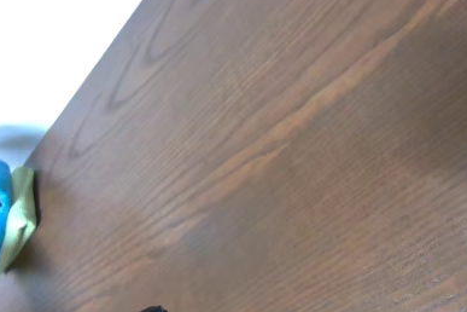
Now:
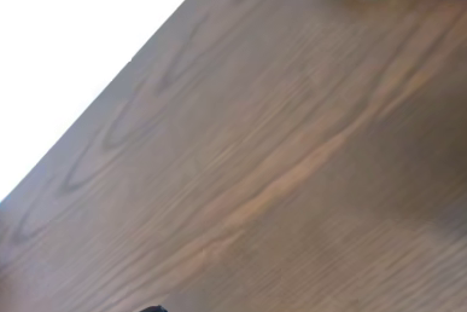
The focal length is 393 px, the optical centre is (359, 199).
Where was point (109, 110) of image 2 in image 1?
[148, 22]
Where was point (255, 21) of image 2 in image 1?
out of view
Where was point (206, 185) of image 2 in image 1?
[248, 98]
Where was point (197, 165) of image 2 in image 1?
[238, 76]
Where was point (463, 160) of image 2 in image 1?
out of view
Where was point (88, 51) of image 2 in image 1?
out of view
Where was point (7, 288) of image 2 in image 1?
[69, 200]
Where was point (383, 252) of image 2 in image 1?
[436, 166]
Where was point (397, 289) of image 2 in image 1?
[451, 206]
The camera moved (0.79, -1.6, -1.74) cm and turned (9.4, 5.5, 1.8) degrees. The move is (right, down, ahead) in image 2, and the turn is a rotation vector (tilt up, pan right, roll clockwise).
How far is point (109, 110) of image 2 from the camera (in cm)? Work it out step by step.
Same point in image 1: (148, 22)
Lens distortion: small
With the camera's turn undone = (148, 22) rotated by (-9.4, -5.5, -1.8) degrees = (106, 94)
Disparity in y = 94 − 110 = -16 px
Pixels from centre = 94 − 199 = -105 px
Depth = (focal length × move down − pixels from centre × move ahead) / disparity = (393 × (-1.6) − (-105) × (-1.74)) / (-16) = (-628.8 − 182.7) / (-16) = -811.5 / (-16) = 50.7 cm
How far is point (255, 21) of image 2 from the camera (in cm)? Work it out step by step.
Same point in image 1: out of view, so can't triangulate
Depth ≈ 40.0 cm
